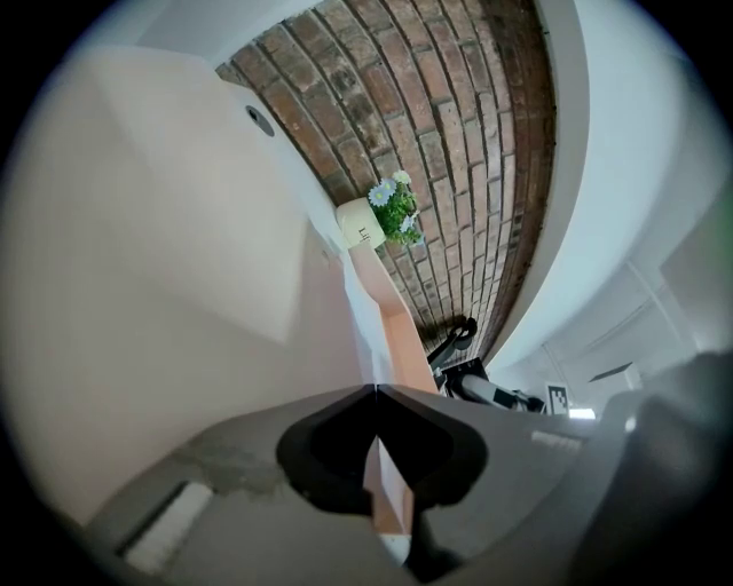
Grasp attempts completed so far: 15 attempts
Point [349, 205] — depth in meters?

Point [349, 205] sits about 0.346 meters away.

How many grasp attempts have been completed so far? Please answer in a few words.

15 attempts

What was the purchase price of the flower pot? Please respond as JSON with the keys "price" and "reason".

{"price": null, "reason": "The purchase price cannot be determined from the photo."}

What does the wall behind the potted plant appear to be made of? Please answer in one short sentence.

The wall appears to be made of brick.

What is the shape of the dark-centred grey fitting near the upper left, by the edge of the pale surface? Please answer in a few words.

Round or oval.

Is the spot seen at [348, 275] or point [340, 229] the nearer one?

The spot seen at [348, 275].

